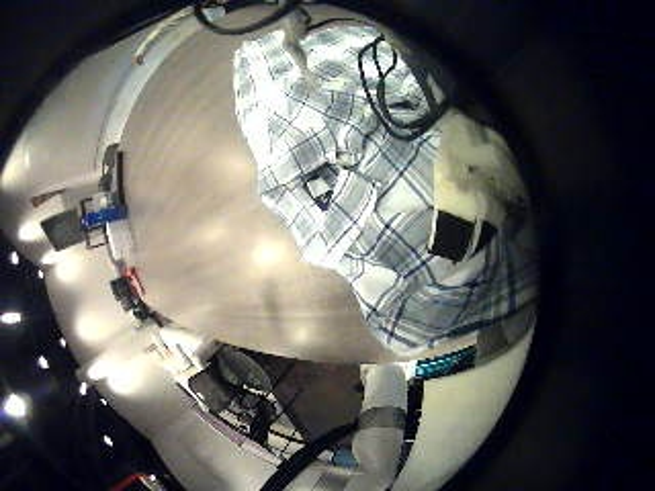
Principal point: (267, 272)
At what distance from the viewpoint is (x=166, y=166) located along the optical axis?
287 mm

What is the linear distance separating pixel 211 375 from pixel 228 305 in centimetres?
122.3

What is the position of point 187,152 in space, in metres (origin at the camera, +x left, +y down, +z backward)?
(0.162, -0.246, -0.239)

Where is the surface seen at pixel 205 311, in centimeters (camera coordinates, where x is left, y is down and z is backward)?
(16.5, 10.8, -39.2)

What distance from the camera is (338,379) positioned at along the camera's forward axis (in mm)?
1180

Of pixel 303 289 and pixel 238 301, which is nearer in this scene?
pixel 303 289

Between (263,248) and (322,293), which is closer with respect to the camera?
(322,293)

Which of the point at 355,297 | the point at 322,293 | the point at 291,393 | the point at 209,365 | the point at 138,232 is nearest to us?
the point at 355,297

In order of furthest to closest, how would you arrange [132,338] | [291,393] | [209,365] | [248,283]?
[132,338]
[291,393]
[209,365]
[248,283]

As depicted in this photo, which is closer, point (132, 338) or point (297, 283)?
point (297, 283)

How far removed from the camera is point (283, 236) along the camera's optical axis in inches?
7.97

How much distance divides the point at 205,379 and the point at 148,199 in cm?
134.4

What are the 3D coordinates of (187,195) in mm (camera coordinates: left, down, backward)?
(166, -161, -277)

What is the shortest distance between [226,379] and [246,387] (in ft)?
0.732

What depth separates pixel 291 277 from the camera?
218mm

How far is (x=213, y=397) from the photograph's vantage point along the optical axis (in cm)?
107.8

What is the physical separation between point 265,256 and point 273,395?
100.29 inches

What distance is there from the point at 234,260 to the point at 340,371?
1.450 m

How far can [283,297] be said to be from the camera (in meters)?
0.238

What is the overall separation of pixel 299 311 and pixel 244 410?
151.2 centimetres

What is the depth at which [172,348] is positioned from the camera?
2.073 m

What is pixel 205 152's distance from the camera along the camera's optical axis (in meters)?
0.217

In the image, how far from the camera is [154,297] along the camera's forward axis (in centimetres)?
66.7
